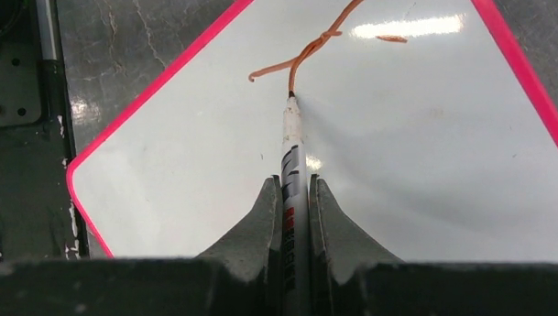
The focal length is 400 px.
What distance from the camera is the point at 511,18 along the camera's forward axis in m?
0.358

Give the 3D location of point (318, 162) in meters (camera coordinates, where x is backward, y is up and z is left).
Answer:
(-0.191, -0.002, -0.019)

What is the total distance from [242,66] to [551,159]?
0.453 ft

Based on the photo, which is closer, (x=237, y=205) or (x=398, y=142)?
(x=398, y=142)

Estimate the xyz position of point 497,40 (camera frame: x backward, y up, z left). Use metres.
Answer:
(-0.136, 0.042, -0.079)

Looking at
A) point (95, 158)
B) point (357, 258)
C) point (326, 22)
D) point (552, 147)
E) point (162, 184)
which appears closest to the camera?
point (357, 258)

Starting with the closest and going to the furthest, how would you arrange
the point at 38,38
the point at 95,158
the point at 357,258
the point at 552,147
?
the point at 357,258
the point at 552,147
the point at 95,158
the point at 38,38

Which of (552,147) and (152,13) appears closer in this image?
(552,147)

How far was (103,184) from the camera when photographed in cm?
28.3

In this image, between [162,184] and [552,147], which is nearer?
[552,147]

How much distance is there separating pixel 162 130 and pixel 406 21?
0.493ft

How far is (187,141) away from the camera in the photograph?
0.752 feet

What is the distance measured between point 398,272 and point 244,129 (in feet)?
0.580

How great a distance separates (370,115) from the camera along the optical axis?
0.559 ft

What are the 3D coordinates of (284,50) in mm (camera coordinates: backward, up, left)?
(-180, 49, -3)

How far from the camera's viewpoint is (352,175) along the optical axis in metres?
0.185

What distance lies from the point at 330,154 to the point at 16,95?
270 mm

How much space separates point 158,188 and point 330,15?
0.155 meters

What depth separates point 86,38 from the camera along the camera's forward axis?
0.335m

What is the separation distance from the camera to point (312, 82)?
17.9cm

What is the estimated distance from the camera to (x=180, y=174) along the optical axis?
0.791 ft

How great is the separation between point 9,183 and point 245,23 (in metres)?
0.257

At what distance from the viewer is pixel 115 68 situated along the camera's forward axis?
13.25 inches
